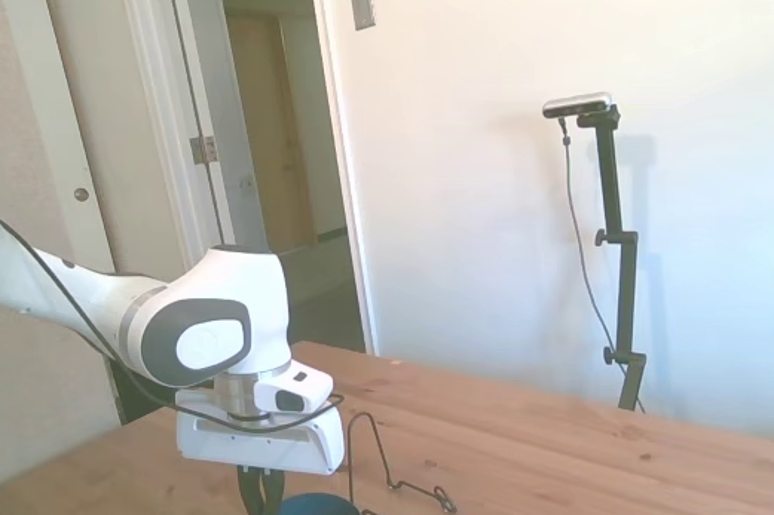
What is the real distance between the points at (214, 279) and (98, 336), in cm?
13.7
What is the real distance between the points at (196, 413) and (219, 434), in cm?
3.5
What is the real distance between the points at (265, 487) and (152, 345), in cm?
24.5
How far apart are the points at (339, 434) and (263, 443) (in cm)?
8.6
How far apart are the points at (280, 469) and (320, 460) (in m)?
0.061
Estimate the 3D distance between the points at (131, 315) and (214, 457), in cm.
21.7
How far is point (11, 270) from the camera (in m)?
0.524
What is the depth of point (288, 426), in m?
0.648
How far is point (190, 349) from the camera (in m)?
0.546
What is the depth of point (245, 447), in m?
0.666
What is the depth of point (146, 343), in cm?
53.1
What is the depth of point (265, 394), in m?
0.621
